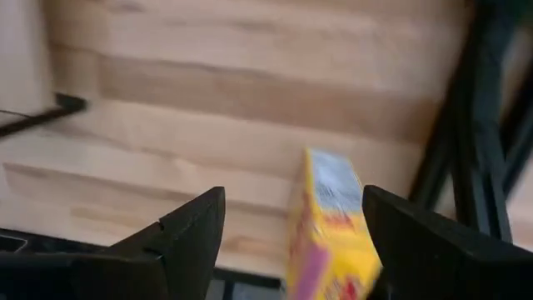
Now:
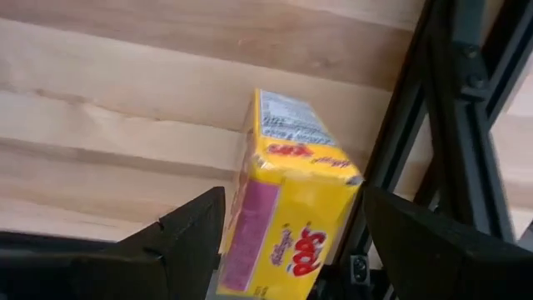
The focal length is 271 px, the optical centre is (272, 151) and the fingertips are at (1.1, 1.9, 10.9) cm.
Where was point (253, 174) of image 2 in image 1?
[312, 239]
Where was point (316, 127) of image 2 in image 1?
[354, 192]
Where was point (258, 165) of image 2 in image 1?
[315, 233]
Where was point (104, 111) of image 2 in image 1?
[189, 163]
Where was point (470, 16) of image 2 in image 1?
[488, 98]
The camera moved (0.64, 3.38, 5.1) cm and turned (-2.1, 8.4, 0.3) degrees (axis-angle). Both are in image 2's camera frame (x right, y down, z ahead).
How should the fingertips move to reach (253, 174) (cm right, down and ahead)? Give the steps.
In image 1: (312, 239)
Lens distortion: small
Without the rotation = (312, 239) rotated by (2.1, -8.4, -0.3) degrees = (272, 227)
Disparity in y = 227 - 174 = 53 px
Pixels from centre = 227 - 151 = 76 px
Depth = (focal length * move down - pixels from centre * move ahead) / disparity = (271 * 3.38 - 76 * 5.1) / 53 = (915.98 - 387.6) / 53 = 528.38 / 53 = 10.0 cm
Right of the camera = (x - centre x) * depth / focal length = (253 - 272) * 10.0 / 271 = -0.7 cm
Down from the camera = (y - centre y) * depth / focal length = (174 - 151) * 10.0 / 271 = 0.8 cm
From the fingertips = (right, down, depth) - fingertips = (-0.7, 0.8, 10.0) - (1.1, 1.9, 10.9) = (-1.8, -1.1, -0.9) cm
Would the fingertips close on that exact spot? maybe
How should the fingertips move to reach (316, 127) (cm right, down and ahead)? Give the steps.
In image 1: (354, 192)
Lens distortion: small
Without the rotation = (354, 192) rotated by (2.1, -8.4, -0.3) degrees = (312, 180)
Disparity in y = 180 - 127 = 53 px
Pixels from centre = 180 - 151 = 29 px
Depth = (focal length * move down - pixels from centre * move ahead) / disparity = (271 * 3.38 - 29 * 5.1) / 53 = (915.98 - 147.9) / 53 = 768.08 / 53 = 14.5 cm
Right of the camera = (x - centre x) * depth / focal length = (316 - 272) * 14.5 / 271 = 2.4 cm
Down from the camera = (y - centre y) * depth / focal length = (127 - 151) * 14.5 / 271 = -1.3 cm
From the fingertips = (right, down, depth) - fingertips = (2.4, -1.3, 14.5) - (1.1, 1.9, 10.9) = (1.3, -3.2, 3.6) cm
Would the fingertips close on that exact spot? no
